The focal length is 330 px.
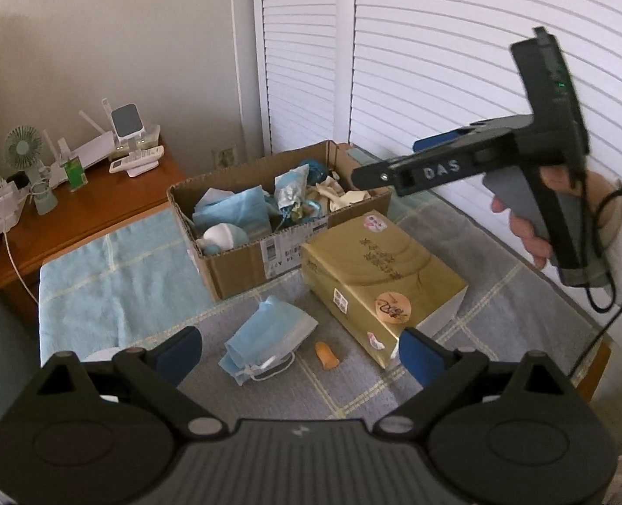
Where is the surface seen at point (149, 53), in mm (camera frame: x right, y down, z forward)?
(-437, -547, 689)

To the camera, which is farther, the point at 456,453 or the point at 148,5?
the point at 148,5

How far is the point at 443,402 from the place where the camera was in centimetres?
6.7

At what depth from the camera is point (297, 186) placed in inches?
14.36

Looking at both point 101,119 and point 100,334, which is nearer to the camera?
point 100,334

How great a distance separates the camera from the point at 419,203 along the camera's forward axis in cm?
44.1

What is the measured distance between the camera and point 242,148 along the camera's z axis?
1.06m

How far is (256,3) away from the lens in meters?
0.71

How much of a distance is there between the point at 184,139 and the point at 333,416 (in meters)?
0.93

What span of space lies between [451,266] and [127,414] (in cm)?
36.1

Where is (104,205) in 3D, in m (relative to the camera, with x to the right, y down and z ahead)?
(-0.415, -0.095, 0.558)

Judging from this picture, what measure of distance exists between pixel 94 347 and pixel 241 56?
0.88 meters

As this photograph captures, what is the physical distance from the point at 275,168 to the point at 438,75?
26.6 centimetres

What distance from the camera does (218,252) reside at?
0.928 feet

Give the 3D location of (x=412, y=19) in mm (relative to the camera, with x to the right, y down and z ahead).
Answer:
(149, -335, 365)

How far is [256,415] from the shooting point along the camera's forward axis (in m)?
0.25

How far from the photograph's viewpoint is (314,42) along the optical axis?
610mm

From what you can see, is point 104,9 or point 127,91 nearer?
point 104,9

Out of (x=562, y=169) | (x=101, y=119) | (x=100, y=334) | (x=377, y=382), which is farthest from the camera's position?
(x=101, y=119)

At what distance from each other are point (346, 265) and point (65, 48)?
0.89 metres

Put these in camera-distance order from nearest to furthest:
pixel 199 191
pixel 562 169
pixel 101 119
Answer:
pixel 562 169 < pixel 199 191 < pixel 101 119

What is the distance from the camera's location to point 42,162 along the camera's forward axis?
654mm

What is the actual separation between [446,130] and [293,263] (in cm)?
29.4
